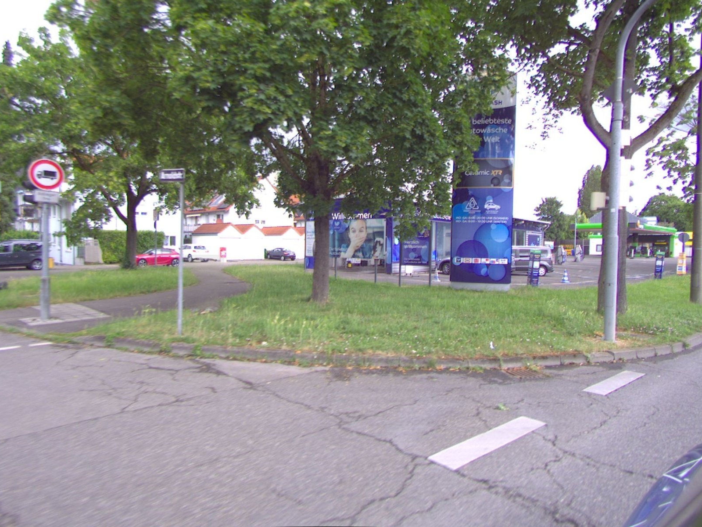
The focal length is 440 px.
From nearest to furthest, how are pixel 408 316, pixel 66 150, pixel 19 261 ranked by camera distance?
1. pixel 408 316
2. pixel 66 150
3. pixel 19 261

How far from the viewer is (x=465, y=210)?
51.4ft

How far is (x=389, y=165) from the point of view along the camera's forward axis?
419 inches

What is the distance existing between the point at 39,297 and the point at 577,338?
11805 mm

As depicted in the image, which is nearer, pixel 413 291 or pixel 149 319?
pixel 149 319

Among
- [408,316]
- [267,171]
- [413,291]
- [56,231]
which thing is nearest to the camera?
[408,316]

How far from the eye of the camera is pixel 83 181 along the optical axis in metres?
14.2

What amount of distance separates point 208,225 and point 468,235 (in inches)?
1476

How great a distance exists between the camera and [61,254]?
39717 millimetres

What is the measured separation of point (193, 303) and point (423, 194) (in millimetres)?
6116

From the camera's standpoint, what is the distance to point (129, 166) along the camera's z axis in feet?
54.6

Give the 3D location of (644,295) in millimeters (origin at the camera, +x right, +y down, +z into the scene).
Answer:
(9467, 983, 14640)

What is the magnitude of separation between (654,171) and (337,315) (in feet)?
112

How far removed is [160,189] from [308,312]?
14094 mm

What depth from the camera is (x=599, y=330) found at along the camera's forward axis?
8.42m

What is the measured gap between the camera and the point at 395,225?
12.7 metres

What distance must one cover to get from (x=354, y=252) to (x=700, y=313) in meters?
10.7

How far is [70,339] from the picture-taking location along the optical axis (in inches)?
272

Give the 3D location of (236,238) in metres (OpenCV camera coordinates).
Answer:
(-12.30, -2.55, 46.22)

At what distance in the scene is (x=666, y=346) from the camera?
7620 millimetres

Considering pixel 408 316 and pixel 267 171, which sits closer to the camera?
pixel 408 316

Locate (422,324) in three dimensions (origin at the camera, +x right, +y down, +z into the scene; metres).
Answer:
(1.26, 1.04, 7.79)

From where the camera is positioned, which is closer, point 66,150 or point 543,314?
point 543,314
